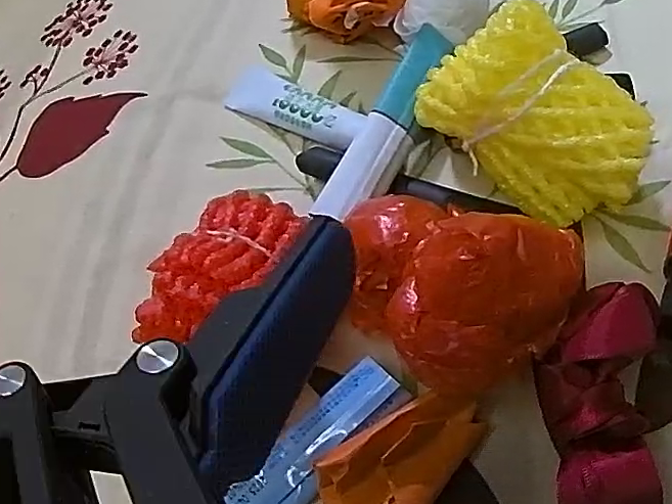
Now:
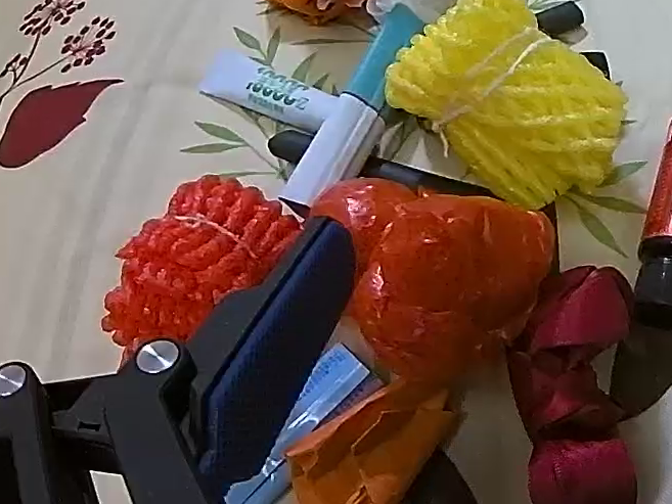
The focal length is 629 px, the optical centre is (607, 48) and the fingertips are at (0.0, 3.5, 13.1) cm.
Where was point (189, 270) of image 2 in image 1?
[223, 284]
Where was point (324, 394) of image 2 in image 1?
[354, 406]
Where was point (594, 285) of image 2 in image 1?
[622, 301]
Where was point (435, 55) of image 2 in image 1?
[466, 76]
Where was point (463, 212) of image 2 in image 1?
[499, 229]
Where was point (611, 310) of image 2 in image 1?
[638, 325]
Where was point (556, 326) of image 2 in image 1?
[586, 340]
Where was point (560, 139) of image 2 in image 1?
[589, 159]
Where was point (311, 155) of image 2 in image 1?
[341, 173]
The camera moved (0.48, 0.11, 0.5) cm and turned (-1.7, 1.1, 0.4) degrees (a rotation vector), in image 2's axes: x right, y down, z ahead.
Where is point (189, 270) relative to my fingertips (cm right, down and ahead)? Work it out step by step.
Same point in image 1: (223, 284)
Lens distortion: too large to triangulate
Depth by eye ~ 12.5 cm
Right of the camera ~ -10.5 cm
Down from the camera ~ 5.6 cm
Offset = (right, down, depth) - fingertips = (-10.5, 5.6, 12.5) - (0.0, 3.5, 13.1) = (-10.5, 2.1, -0.6) cm
Would closing now pinch that exact spot? no
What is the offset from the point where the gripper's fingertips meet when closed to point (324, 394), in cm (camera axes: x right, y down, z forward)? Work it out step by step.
Same point in image 1: (354, 406)
Lens distortion: too large to triangulate
Depth by eye ~ 14.1 cm
Right of the camera ~ -7.8 cm
Down from the camera ~ 9.5 cm
Offset = (right, down, depth) - fingertips = (-7.8, 9.5, 14.1) - (0.0, 3.5, 13.1) = (-7.8, 6.0, 1.0) cm
Would closing now pinch that exact spot? no
